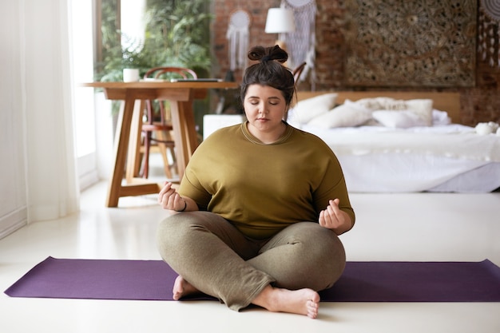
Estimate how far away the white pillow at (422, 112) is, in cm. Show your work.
Edges: (405, 102), (433, 102)
True size ~ 24.6 cm
Size in the image = 433 - 405 = 28 px
Focal length ~ 700 px
Distance = focal length * true size / size in the image = 700 * 24.6 / 28 = 615.0 cm
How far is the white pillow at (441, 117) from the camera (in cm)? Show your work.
Edges: (432, 119), (450, 119)
True size ~ 16.8 cm
Size in the image = 450 - 432 = 18 px
Distance = focal length * true size / size in the image = 700 * 16.8 / 18 = 653.3 cm
